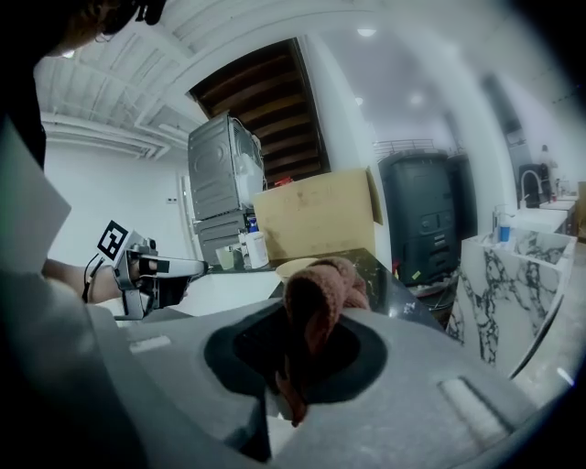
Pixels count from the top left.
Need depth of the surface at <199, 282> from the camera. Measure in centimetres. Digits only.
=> 48.8
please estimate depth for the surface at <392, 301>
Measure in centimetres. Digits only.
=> 19.9
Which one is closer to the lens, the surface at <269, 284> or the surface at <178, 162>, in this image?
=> surface at <269, 284>
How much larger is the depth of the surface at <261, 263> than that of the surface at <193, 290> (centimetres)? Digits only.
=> 15.0
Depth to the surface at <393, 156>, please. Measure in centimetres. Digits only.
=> 73.5
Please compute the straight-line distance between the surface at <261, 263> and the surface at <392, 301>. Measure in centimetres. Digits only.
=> 47.0
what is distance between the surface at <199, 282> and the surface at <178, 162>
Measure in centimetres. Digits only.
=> 295.8
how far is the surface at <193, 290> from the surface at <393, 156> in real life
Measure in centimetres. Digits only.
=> 126.8
